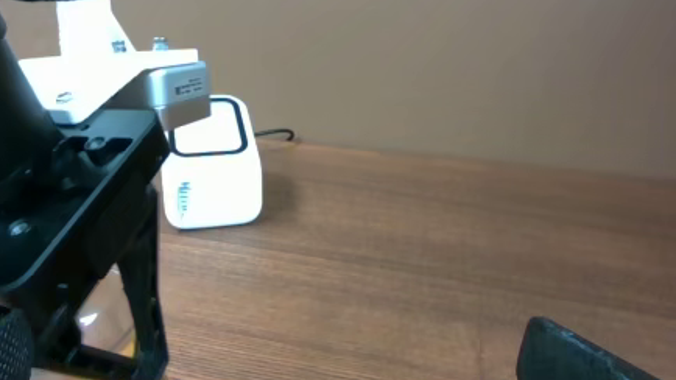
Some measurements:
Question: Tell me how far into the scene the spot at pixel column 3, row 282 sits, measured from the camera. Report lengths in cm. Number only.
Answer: 9.7

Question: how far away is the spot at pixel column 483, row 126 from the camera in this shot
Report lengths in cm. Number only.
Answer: 62.6

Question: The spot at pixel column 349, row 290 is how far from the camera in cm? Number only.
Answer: 40.6

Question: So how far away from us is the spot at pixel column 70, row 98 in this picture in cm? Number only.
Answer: 14.4

